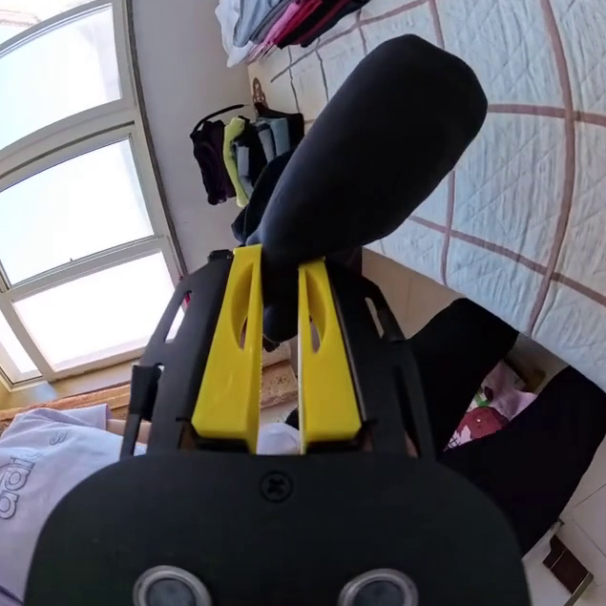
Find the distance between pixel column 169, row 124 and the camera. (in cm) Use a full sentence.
Pixel column 169, row 124 sits 88.6 centimetres from the camera.

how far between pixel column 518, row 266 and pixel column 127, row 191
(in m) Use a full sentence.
In the real scene, pixel column 518, row 266 and pixel column 127, row 191 are separated by 1.577 metres, point to point.

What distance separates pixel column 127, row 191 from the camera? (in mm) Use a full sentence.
The camera sees pixel column 127, row 191 at a depth of 1137 millimetres.

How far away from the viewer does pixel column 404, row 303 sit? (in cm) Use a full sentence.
Pixel column 404, row 303 sits 146.0 centimetres from the camera.

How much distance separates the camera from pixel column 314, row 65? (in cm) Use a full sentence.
In this image, the depth of pixel column 314, row 65 is roughly 50.5 centimetres.

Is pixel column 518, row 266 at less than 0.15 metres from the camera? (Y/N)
N

